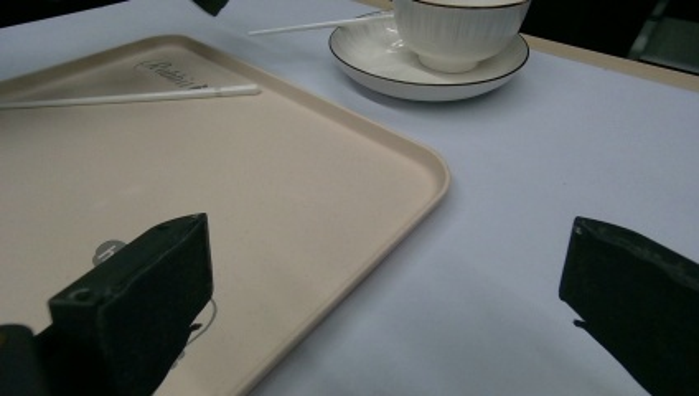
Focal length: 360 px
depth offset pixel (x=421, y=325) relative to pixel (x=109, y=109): -0.141 meters
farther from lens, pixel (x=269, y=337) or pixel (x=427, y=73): pixel (x=427, y=73)
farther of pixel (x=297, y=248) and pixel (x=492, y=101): pixel (x=492, y=101)
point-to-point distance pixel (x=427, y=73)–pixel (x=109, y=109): 0.286 meters
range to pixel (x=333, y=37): 0.339 meters
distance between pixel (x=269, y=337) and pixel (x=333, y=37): 0.279 meters
